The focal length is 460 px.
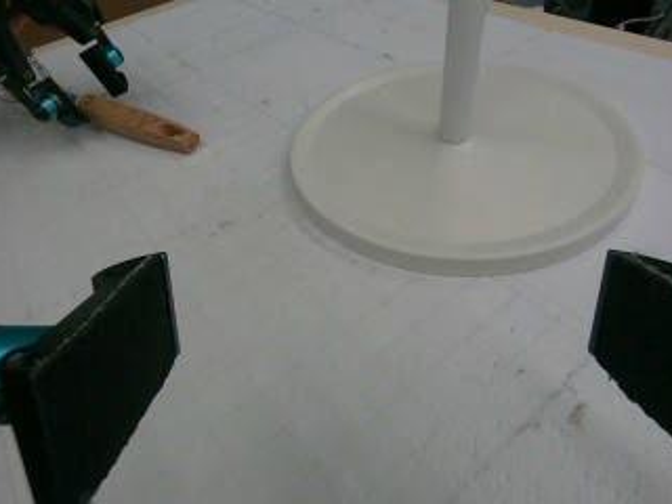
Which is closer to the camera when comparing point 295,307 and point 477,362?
point 477,362

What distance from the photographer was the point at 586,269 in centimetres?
21.4

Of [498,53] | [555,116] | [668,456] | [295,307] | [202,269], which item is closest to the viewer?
[668,456]

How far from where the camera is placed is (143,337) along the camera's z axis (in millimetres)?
78

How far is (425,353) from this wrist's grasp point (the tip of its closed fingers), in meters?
0.093

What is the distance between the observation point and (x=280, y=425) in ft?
0.584

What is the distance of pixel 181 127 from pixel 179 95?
0.265 ft

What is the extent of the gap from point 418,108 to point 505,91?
61 millimetres

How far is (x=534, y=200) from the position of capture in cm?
23.5

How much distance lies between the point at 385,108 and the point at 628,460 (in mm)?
245

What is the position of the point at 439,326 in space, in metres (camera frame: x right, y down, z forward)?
(0.046, 0.033, 0.201)

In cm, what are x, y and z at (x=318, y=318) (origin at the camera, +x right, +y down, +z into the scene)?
(-0.8, 3.1, 21.2)

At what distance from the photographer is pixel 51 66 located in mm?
471

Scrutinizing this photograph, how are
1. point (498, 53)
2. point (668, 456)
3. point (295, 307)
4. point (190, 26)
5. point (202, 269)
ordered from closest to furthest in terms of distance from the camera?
point (668, 456) < point (295, 307) < point (202, 269) < point (498, 53) < point (190, 26)

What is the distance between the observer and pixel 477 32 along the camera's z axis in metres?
0.235

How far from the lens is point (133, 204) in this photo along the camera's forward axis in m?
0.291

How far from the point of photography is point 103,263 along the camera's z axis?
10.04 inches

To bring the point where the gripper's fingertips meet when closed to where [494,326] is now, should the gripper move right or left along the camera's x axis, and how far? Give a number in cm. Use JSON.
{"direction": "right", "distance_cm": 6.1}

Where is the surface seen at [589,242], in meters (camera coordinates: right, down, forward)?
(0.122, -0.005, 0.219)

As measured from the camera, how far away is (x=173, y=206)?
0.931 ft

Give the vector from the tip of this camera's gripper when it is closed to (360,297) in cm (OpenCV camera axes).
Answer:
(0.3, 1.5, 10.6)

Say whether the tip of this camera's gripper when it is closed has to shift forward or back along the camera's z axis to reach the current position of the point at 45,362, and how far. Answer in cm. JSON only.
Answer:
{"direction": "back", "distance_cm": 5.6}

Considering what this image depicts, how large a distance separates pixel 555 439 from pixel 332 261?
125 millimetres

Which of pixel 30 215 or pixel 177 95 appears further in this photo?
pixel 177 95

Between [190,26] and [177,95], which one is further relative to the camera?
[190,26]

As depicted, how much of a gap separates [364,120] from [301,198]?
8.3 cm

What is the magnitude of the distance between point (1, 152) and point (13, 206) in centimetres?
8.7
